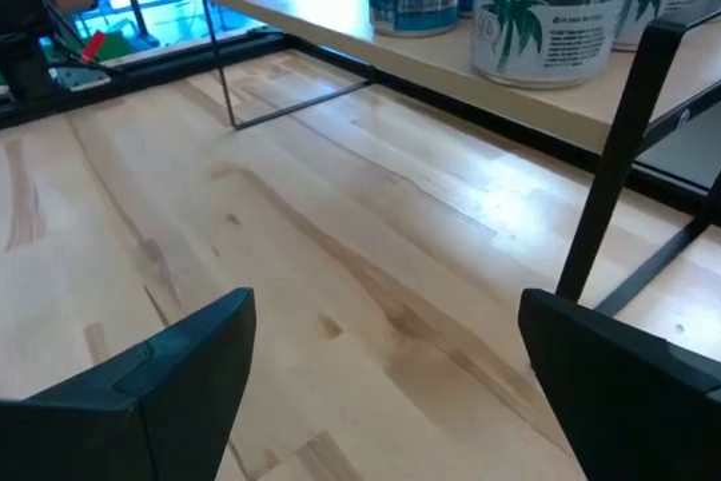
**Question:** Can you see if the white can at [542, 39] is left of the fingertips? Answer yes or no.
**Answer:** No

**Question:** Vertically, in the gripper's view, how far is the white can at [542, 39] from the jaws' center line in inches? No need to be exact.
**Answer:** 3 up

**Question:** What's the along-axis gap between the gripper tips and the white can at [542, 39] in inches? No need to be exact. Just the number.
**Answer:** 3

